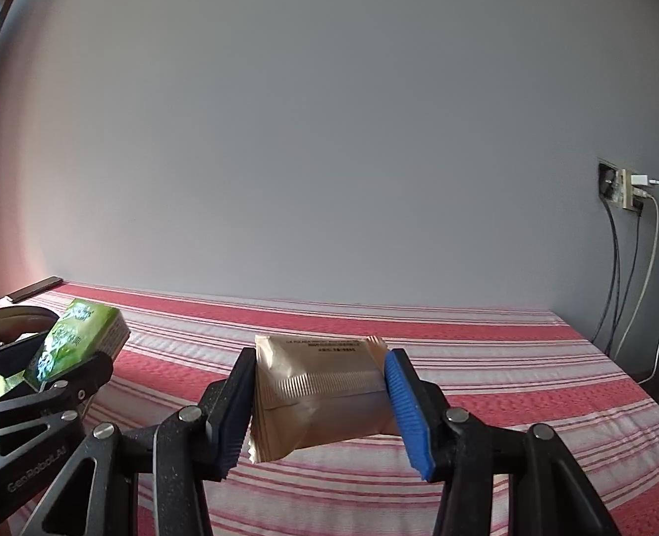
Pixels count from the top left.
| point (253, 470) distance from viewpoint | 17.2 cm |
| estimated depth of point (526, 196) | 41.7 cm |
| point (424, 521) camera range | 13.2 cm |
| point (572, 286) → point (526, 196) length | 20.8 cm |
| measured distance point (424, 521) to point (309, 226) | 40.3 cm |
